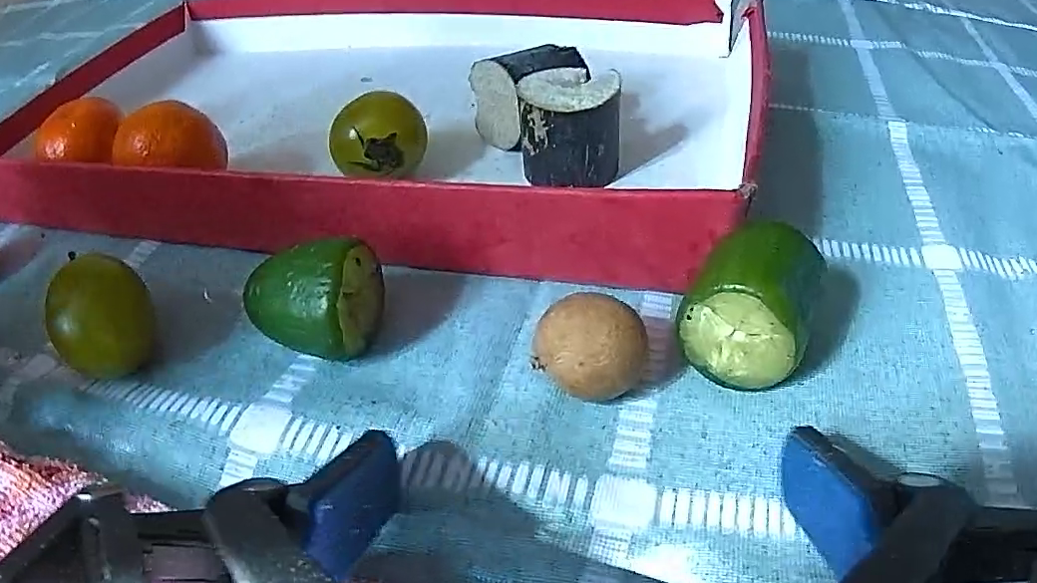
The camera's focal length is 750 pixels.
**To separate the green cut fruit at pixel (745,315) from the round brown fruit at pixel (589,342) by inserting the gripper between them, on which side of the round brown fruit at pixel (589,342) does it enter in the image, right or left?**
right

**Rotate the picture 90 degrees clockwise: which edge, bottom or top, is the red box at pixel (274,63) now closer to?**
top

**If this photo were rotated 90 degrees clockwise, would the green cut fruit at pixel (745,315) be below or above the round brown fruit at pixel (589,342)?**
below

